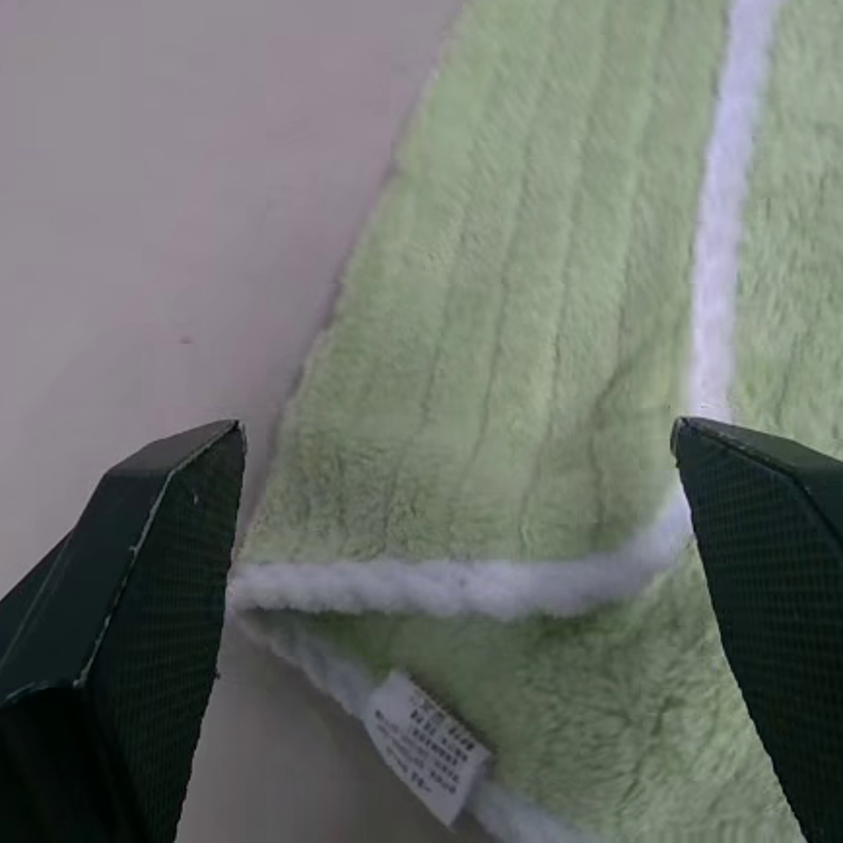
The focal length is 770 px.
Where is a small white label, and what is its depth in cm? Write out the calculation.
Location: (428, 741)
Edge pixels: (373, 693), (469, 789)
Apparent span = sqrt((469 - 373)**2 + (789 - 693)**2) = 136 px
Physical span ~ 2.0 cm
Distance = focal length * physical span / apparent span = 770 * 2.0 / 136 = 11.3 cm
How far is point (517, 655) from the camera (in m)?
0.118
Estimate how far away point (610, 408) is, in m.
0.131
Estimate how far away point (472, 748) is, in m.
0.114
